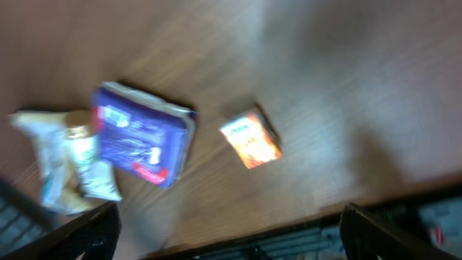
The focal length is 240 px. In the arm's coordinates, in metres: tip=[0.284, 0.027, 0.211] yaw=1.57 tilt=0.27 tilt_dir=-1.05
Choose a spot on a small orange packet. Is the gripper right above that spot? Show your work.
Small orange packet: pixel (249, 134)
Where the gripper would land: (273, 62)
Offset right in the image ≈ -0.019 m
Offset up in the image ≈ -0.084 m
Image right, in the arm's axes = (cos(yaw), sin(yaw)) = (cos(1.57), sin(1.57)) = (0.001, 1.000)
Image up, in the arm's axes = (-sin(yaw), cos(yaw)) = (-1.000, 0.001)
Move = offset right × image right + offset up × image up = -0.019 × (0.001, 1.000) + (-0.084) × (-1.000, 0.001) = (0.084, -0.019) m
New position = tip + move = (0.284, 0.027) + (0.084, -0.019) = (0.368, 0.008) m
Length of the move = √(0.084² + (-0.019)²) = 0.086 m
Lined up (within 0.02 m)? 0.086 ≥ 0.02, so no
